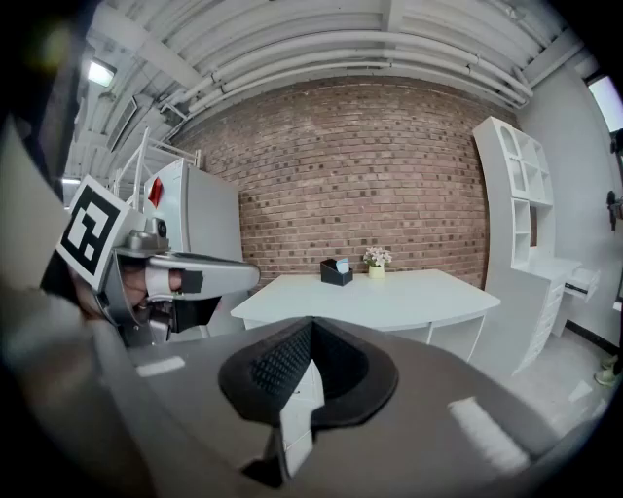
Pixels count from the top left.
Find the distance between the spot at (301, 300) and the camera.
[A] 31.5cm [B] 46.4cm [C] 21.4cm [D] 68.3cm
D

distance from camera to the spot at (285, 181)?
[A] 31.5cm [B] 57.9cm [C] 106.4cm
C

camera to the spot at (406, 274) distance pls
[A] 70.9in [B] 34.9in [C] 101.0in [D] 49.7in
B

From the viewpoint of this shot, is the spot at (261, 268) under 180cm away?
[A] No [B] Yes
B

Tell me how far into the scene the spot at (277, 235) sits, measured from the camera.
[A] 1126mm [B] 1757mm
A

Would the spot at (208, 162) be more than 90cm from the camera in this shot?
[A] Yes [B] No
A

